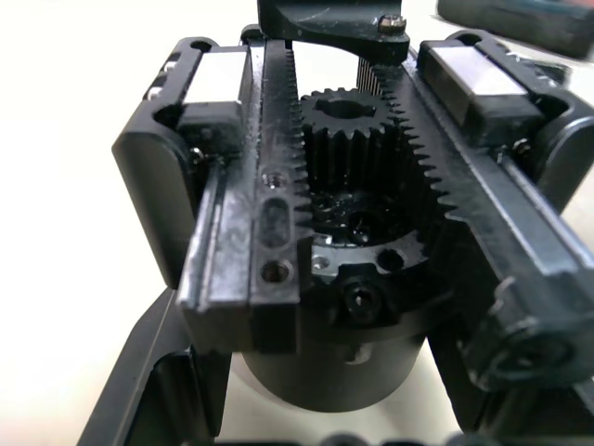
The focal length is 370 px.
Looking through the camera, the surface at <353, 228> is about 2.8 inches away.
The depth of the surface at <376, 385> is 3.3 inches.
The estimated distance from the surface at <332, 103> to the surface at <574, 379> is 2.5 inches.
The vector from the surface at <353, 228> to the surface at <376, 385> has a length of 1.5 inches.
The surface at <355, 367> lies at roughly 2.9 inches from the camera.
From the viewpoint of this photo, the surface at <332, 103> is 2.9 inches away.
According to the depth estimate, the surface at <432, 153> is 2.3 inches from the camera.
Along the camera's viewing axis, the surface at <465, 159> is 2.3 inches out.
